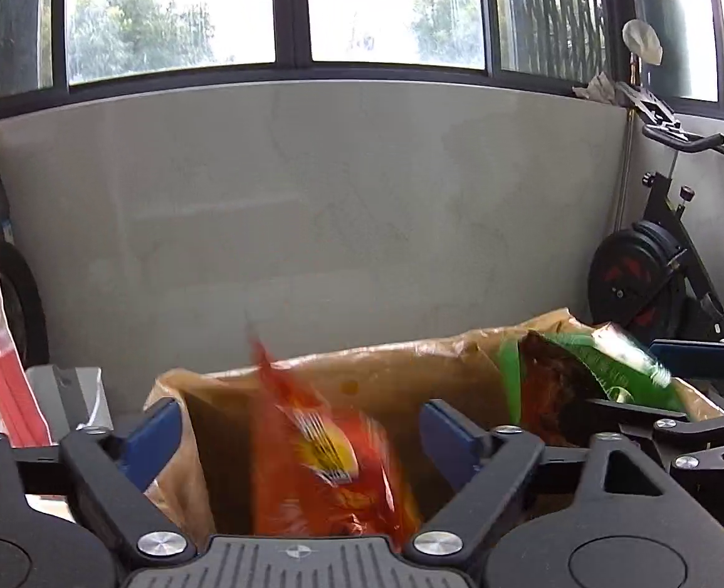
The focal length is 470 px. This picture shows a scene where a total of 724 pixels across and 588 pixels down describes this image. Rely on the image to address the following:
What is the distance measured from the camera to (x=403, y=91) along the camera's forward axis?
4.334ft

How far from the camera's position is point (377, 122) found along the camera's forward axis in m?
1.329

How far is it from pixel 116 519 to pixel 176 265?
1309 mm

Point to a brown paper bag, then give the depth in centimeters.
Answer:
[391, 373], 29.7 centimeters

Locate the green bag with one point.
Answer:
(597, 369)

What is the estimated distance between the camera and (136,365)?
1.321 metres

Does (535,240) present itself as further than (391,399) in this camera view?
Yes

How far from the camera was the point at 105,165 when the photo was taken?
1107 mm

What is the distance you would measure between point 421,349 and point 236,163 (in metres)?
1.080

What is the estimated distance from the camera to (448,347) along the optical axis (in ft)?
1.026

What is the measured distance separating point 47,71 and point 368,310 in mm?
1289

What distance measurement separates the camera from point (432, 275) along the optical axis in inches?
61.82

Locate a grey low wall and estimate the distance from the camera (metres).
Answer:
(309, 210), 1.352 metres

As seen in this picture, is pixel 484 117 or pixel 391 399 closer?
pixel 391 399

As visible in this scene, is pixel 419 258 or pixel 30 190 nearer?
pixel 30 190

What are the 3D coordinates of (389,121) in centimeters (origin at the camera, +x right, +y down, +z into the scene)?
(9.2, -51.6, 133.9)

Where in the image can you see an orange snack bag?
(328, 467)

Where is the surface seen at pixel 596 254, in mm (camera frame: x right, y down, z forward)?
(905, -149, 1635)

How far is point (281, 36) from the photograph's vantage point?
4.216 ft

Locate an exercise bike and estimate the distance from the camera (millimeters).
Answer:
[686,260], 1241 millimeters

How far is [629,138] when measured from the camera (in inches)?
63.54

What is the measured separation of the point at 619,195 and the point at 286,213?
1.369 m
